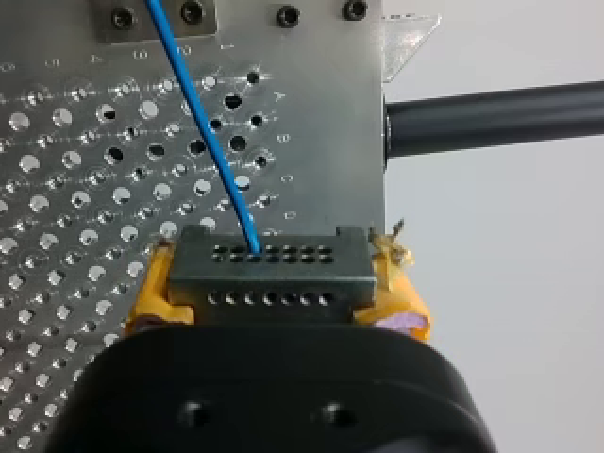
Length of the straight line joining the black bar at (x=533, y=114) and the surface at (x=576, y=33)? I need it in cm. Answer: 5.0 cm.
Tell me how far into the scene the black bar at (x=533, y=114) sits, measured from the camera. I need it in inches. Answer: 13.7 in.
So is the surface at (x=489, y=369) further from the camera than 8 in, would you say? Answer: Yes.
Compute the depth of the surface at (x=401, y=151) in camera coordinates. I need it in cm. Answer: 34.3 cm.
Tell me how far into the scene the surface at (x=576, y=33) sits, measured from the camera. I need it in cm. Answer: 33.8 cm.
